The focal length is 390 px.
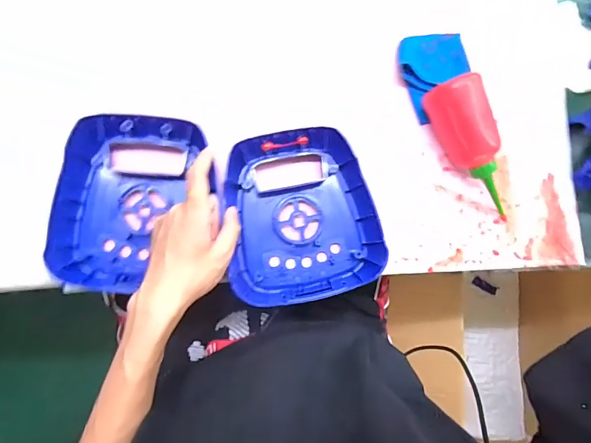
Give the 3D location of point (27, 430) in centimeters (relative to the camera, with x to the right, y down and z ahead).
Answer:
(-109.6, 85.6, 160.3)

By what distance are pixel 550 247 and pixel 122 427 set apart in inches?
19.90

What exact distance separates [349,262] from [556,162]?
301mm

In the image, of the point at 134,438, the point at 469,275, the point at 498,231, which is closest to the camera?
the point at 134,438

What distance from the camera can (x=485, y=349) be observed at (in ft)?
3.834

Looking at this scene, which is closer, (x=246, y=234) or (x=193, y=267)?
(x=193, y=267)

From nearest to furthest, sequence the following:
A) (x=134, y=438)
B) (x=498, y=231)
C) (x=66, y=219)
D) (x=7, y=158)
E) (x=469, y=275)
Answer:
(x=134, y=438) < (x=66, y=219) < (x=498, y=231) < (x=7, y=158) < (x=469, y=275)

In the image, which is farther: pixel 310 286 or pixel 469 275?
pixel 469 275

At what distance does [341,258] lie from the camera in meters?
0.442

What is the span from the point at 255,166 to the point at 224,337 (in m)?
0.250

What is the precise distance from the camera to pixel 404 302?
93.1cm

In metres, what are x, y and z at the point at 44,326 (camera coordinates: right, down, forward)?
(-1.050, 0.441, 1.639)

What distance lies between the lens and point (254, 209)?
445 millimetres

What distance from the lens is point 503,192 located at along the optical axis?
48.2 centimetres

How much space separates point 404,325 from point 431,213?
53.5 cm

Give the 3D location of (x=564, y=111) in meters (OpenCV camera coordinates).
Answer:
(0.345, -0.140, 0.495)

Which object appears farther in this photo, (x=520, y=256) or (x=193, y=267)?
(x=520, y=256)

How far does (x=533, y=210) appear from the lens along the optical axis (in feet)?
1.567

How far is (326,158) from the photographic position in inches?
17.02

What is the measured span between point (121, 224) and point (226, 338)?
210 mm

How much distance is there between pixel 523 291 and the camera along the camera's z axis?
3.993 ft

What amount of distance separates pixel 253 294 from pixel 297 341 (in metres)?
0.074

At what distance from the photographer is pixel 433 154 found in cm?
47.4
